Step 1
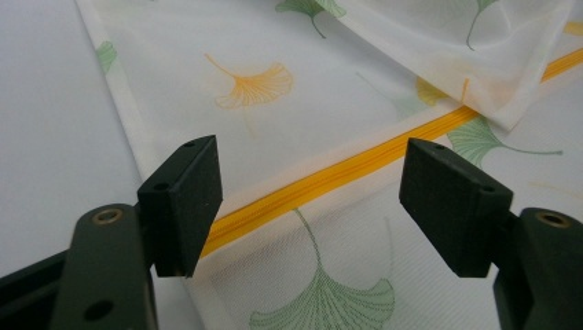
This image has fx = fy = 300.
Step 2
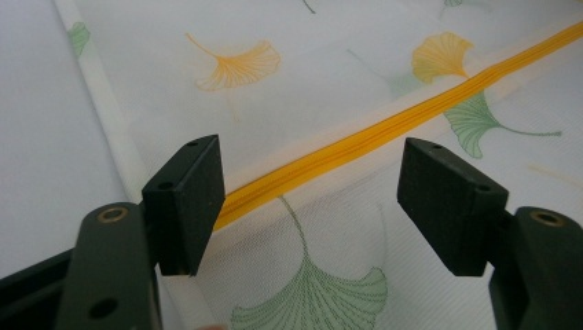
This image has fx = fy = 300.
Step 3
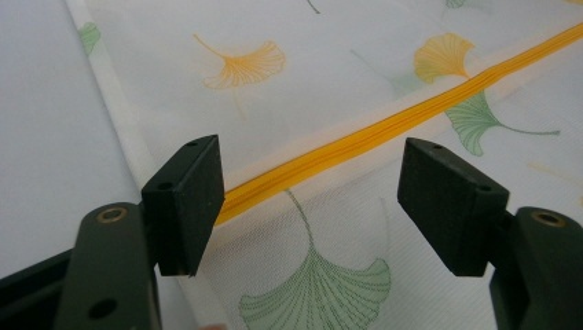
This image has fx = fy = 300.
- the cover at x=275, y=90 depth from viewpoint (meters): 0.166
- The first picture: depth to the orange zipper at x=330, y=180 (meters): 0.149
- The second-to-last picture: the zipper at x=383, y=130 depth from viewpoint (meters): 0.153
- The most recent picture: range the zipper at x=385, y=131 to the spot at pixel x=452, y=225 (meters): 0.084
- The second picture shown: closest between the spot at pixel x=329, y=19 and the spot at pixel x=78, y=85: spot at pixel x=78, y=85
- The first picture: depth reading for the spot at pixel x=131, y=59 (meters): 0.185
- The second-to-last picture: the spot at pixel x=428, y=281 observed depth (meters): 0.117
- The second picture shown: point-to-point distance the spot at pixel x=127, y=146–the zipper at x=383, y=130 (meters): 0.126
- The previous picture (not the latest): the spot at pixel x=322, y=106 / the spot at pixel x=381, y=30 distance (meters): 0.080
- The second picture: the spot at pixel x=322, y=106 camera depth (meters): 0.159
